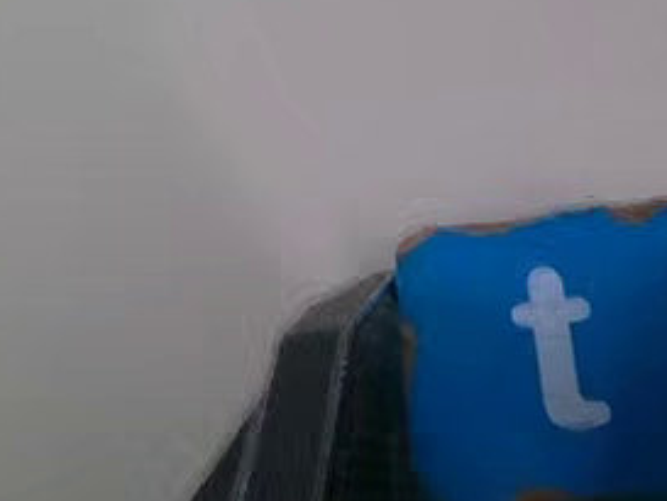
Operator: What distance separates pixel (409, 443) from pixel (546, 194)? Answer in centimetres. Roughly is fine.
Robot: 3 cm
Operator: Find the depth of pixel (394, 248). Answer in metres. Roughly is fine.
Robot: 0.11 m
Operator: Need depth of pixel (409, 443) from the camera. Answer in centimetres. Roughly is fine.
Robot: 10 cm
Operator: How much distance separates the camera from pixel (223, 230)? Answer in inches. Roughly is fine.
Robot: 5 in
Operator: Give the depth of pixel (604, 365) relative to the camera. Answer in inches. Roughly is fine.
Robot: 4 in
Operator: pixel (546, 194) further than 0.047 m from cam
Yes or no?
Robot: yes
